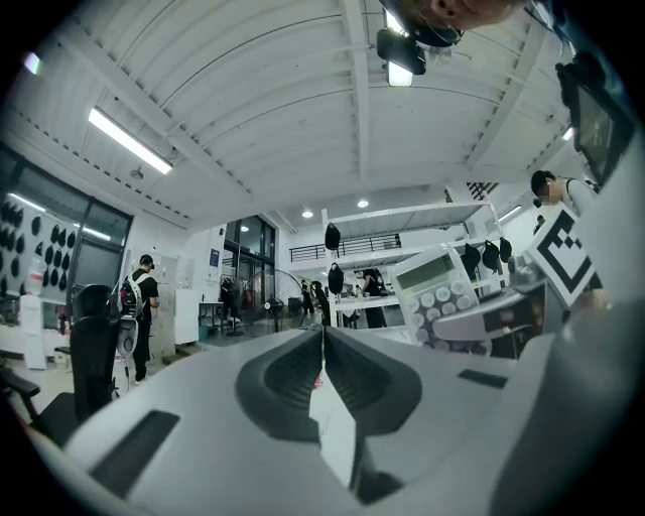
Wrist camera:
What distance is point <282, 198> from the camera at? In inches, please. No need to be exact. The depth of point <282, 198> is 95 in.
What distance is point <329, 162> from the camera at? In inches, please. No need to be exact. The depth of point <329, 162> is 78 in.
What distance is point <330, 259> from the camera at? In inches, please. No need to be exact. The depth of point <330, 259> is 55 in.
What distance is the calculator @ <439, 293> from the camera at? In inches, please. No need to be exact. The depth of the calculator @ <439, 293> is 6 in.
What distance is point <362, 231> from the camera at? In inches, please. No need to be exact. The depth of point <362, 231> is 73 in.
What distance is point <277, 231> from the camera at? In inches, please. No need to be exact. The depth of point <277, 231> is 302 in.
